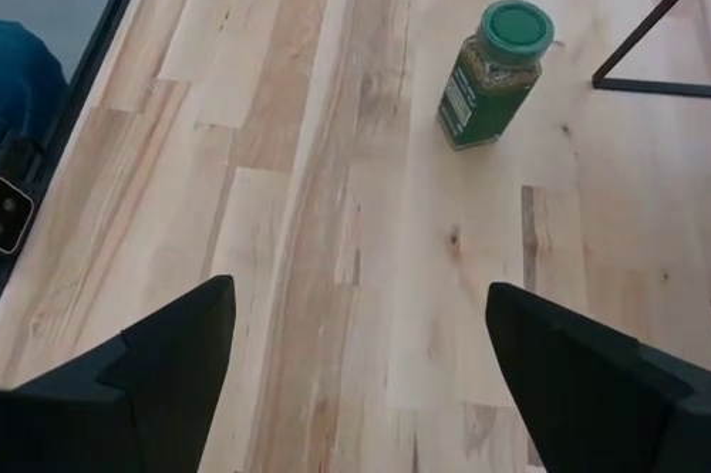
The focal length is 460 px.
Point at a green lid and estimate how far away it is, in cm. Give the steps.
Position in the image: (515, 31)
Endpoints: (480, 22), (549, 45)
Apparent size = √((549 − 480)² + (45 − 22)²) = 73 px
True size ≈ 4.3 cm
Depth = focal length × true size / apparent size = 460 × 4.3 / 73 = 27.1 cm
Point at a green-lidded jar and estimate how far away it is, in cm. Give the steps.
Position in the image: (496, 70)
Endpoints: (449, 142), (534, 6)
Apparent size = √((534 − 449)² + (142 − 6)²) = 160 px
True size ≈ 11.0 cm
Depth = focal length × true size / apparent size = 460 × 11.0 / 160 = 31.6 cm
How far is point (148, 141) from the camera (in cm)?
37.2
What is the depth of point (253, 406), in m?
0.293
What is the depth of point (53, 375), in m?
0.062
